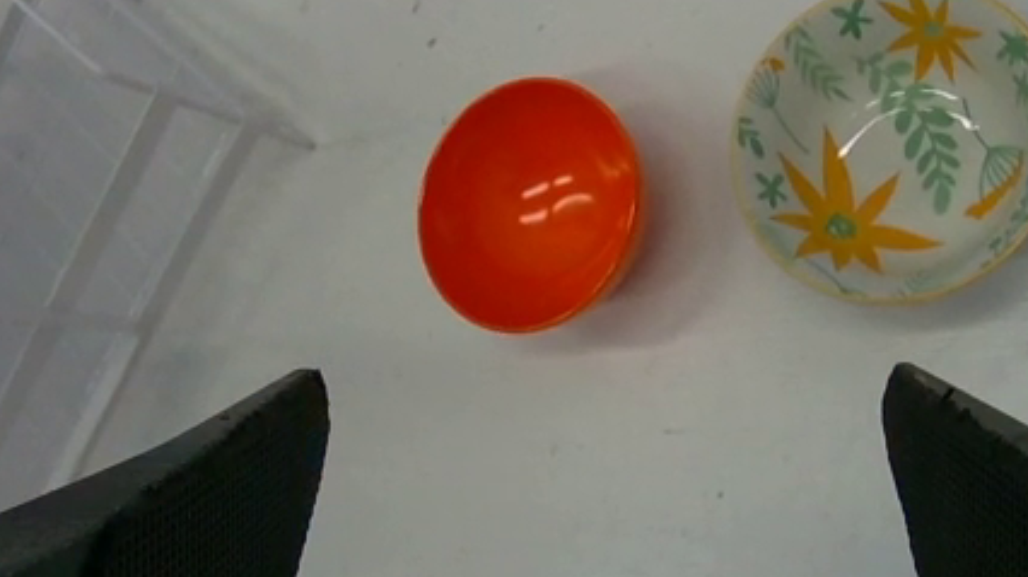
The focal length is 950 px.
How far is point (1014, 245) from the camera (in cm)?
31.5
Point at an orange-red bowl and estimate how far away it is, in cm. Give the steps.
Location: (529, 208)
Edges: (532, 78), (532, 331)
Span in pixels = 331 − 78 = 253 px
Real span ≈ 11.1 cm
Distance from the camera = focal length × real span / span in pixels = 950 × 11.1 / 253 = 41.7 cm
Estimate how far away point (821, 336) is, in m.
0.394
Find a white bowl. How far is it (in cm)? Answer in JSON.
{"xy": [903, 136], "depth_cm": 38.3}
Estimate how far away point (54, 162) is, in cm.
65.8
